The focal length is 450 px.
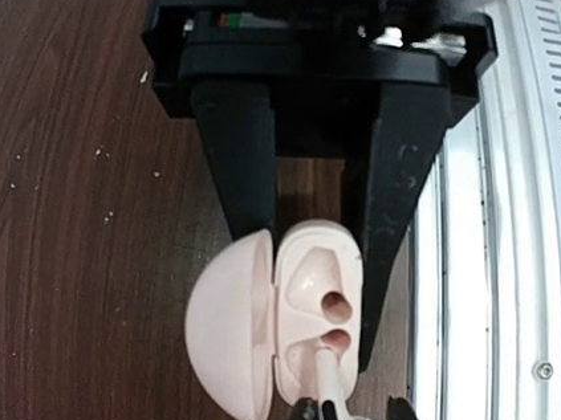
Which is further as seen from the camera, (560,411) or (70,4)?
(70,4)

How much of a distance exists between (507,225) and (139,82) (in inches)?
10.22

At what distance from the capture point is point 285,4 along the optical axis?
0.06 meters

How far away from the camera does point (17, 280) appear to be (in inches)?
10.52

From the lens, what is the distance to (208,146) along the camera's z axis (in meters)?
0.11

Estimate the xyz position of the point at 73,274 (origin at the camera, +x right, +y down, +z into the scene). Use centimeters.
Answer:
(-13.2, 4.2, 26.3)

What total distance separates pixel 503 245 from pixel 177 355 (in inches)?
7.70

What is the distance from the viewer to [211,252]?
256 millimetres

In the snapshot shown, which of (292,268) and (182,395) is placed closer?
(292,268)

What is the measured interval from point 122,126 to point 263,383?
238 millimetres

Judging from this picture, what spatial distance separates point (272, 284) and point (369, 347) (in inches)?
1.28

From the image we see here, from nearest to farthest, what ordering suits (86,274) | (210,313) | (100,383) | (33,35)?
(210,313), (100,383), (86,274), (33,35)

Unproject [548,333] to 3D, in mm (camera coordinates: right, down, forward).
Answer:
(148, 72, 213)

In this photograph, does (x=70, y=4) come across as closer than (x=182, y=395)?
No

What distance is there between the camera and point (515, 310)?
8.67 inches

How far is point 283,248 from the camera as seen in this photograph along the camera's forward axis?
4.12 inches

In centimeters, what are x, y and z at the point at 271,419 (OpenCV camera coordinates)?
(-0.8, 11.2, 22.4)

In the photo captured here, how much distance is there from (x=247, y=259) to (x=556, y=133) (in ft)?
0.81

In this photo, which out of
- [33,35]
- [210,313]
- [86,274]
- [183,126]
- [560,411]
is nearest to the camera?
[210,313]

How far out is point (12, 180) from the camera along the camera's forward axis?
0.29 meters

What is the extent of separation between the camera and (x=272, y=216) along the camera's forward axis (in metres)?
0.11

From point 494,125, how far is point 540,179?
46 millimetres

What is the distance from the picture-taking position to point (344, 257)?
10.3cm
